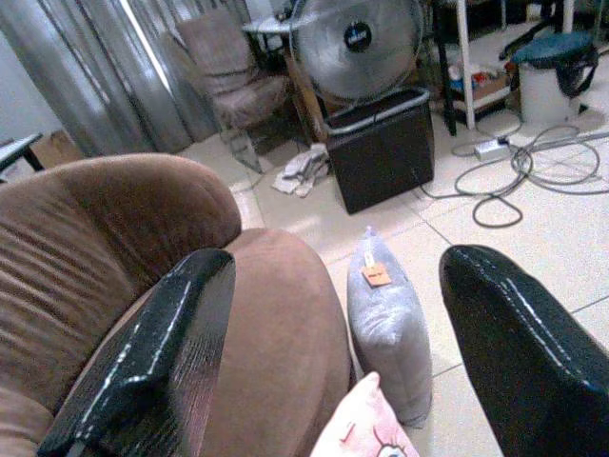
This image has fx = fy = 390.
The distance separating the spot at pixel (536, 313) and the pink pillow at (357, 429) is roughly 50.0 cm.
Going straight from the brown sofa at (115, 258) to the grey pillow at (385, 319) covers 62.0 cm.
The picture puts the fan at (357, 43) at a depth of 130.7 cm.
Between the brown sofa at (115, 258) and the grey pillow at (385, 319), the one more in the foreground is the grey pillow.
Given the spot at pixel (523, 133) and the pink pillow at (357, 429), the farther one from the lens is the spot at pixel (523, 133).
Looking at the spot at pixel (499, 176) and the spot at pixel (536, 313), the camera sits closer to the spot at pixel (536, 313).
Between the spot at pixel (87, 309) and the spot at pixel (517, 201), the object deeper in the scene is the spot at pixel (517, 201).
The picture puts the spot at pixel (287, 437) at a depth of 53.4 cm.
